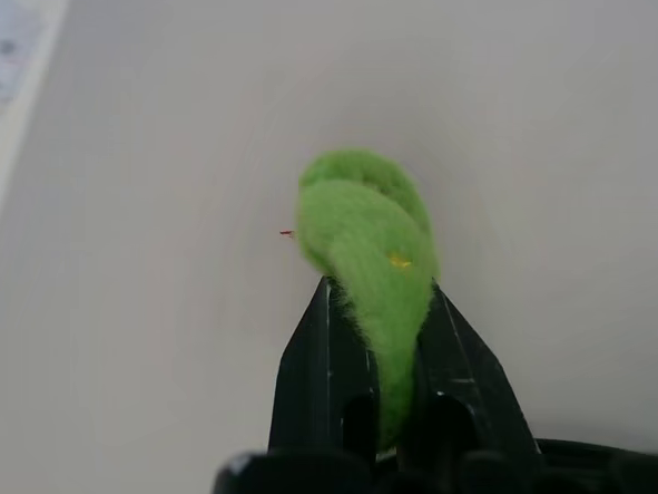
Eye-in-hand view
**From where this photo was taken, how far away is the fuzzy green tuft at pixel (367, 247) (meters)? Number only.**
0.074

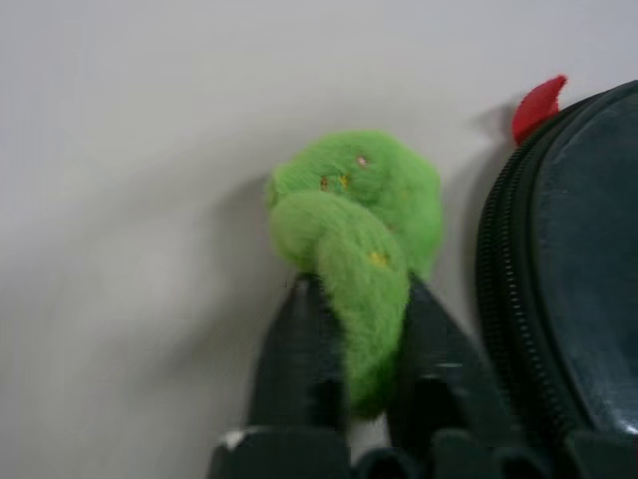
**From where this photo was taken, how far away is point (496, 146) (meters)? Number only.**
0.141

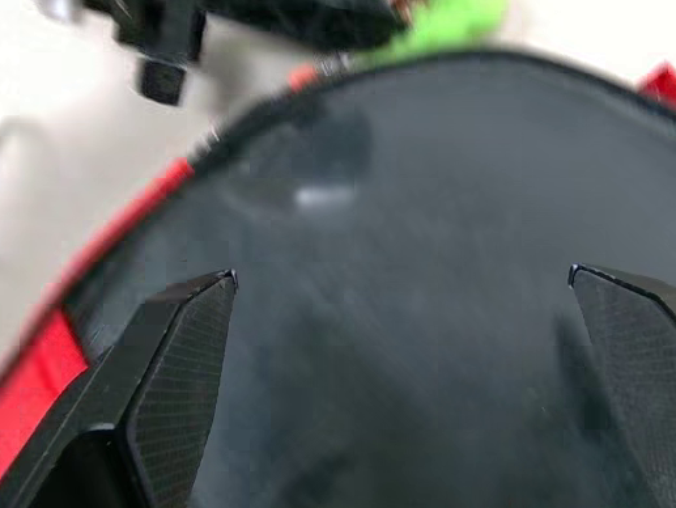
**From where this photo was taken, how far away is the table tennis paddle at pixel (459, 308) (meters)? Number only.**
0.139

